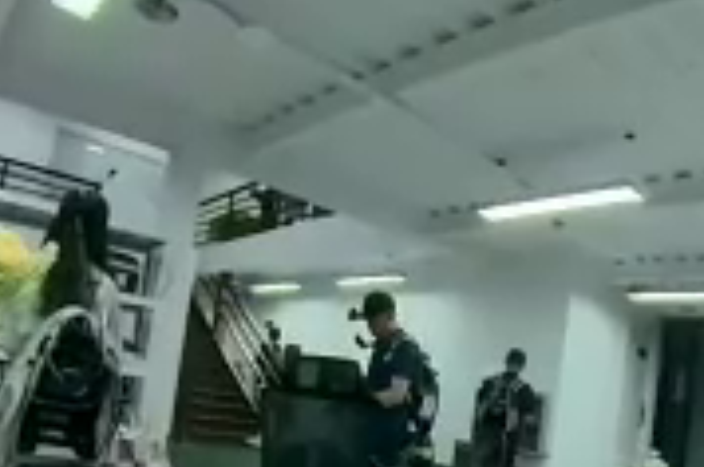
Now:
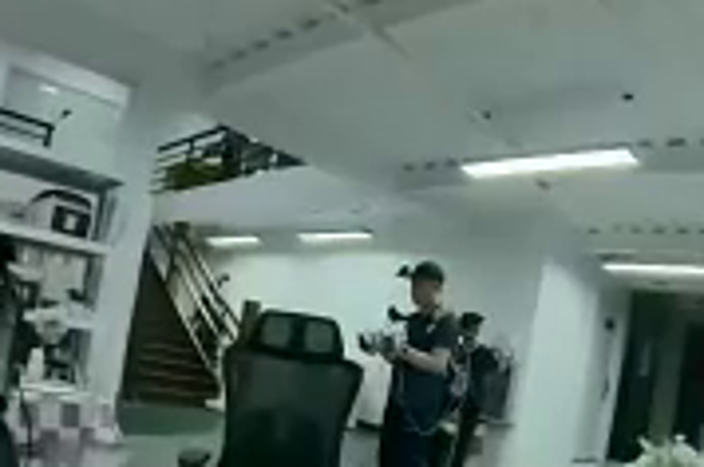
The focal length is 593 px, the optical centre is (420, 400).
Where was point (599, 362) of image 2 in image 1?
[633, 389]
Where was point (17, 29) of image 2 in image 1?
[64, 104]
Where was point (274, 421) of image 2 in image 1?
[307, 453]
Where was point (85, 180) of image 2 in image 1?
[132, 241]
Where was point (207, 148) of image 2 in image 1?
[246, 201]
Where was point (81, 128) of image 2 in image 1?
[127, 187]
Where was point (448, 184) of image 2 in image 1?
[470, 227]
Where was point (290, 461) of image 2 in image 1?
out of view
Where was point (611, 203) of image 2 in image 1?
[630, 236]
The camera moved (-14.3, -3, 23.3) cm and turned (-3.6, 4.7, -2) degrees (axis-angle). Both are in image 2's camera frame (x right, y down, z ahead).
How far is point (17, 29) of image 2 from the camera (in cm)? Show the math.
Same point in image 1: (64, 104)
Lens distortion: too large to triangulate
Depth ≈ 287.3 cm
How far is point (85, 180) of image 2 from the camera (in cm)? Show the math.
Same point in image 1: (132, 241)
Lens distortion: too large to triangulate
Depth ≈ 307.0 cm
